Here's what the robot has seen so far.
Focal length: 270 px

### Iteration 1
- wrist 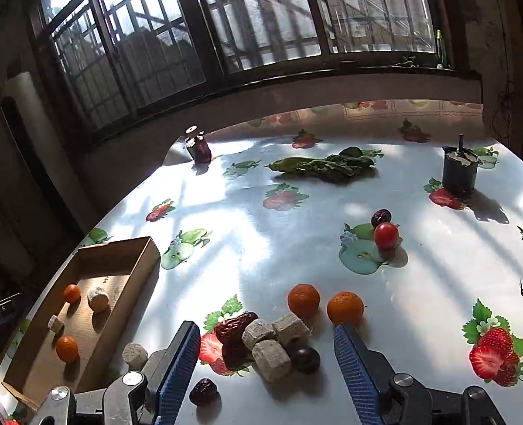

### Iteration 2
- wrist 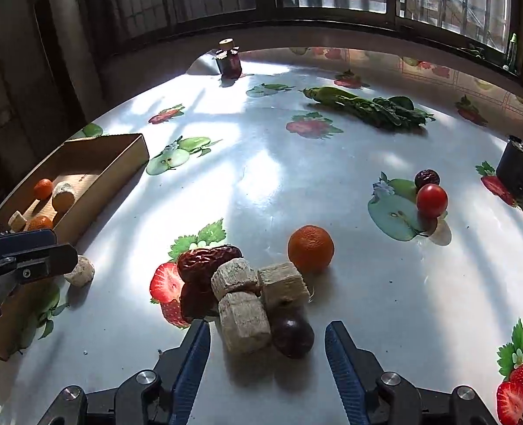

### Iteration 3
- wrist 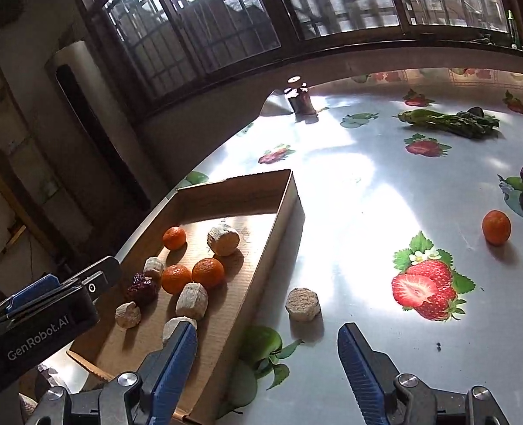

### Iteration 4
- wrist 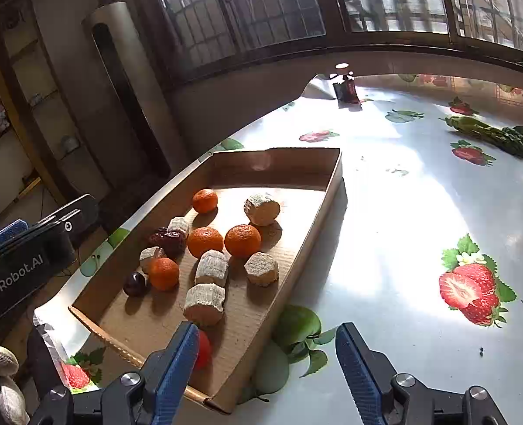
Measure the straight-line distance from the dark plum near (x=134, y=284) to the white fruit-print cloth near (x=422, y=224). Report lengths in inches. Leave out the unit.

11.4

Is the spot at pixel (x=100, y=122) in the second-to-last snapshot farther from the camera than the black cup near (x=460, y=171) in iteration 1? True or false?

True

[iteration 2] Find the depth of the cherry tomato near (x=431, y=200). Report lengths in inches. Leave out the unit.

7.6

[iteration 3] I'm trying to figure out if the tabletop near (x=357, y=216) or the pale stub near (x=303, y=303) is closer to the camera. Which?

pale stub

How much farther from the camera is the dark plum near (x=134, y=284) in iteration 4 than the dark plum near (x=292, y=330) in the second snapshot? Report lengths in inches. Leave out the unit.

4.6

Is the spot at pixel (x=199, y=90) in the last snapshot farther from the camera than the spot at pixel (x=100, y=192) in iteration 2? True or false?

True

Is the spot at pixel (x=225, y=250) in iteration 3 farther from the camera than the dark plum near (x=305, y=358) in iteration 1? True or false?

True

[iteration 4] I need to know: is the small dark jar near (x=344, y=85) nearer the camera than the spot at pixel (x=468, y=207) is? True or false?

False

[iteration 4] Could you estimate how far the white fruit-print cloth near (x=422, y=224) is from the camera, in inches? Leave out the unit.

8.8

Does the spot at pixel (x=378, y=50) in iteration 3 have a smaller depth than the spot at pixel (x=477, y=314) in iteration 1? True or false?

False

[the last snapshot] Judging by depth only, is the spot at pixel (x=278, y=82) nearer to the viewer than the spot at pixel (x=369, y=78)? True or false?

False

